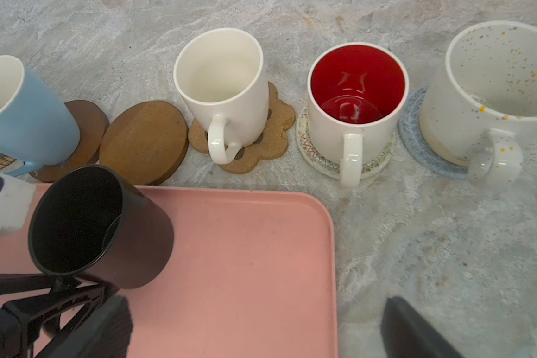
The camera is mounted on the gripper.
<question>how much do i slide the jaws over and up or down so they're lined up on the pink tray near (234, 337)
(Unit: centimeters) Leave out the unit. Positive means right and up.</question>
<answer>(-1.5, -17.8)</answer>
<question>Is the gripper's aim off the white mug near (219, 65) by no more than 2 cm?</question>
<answer>no</answer>
<question>Does the black mug near (98, 229) appear on the left or right relative to the tool tip?</question>
<answer>left</answer>
<question>To get my fingers lined up with the brown round coaster near (145, 138), which way and how far do I move sideways? (Unit: centimeters) Leave out the unit. Count right as positive.</question>
<answer>-12.7</answer>
